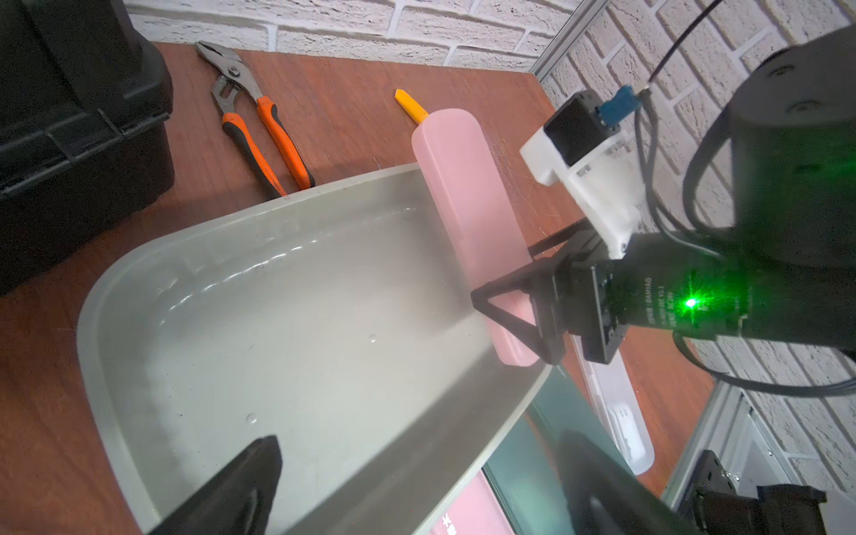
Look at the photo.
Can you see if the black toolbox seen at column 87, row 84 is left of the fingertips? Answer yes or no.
yes
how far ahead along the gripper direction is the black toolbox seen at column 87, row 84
Around 116 mm to go.
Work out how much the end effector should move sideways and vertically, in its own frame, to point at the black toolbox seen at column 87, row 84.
Move 172 mm to the left and 101 mm up.
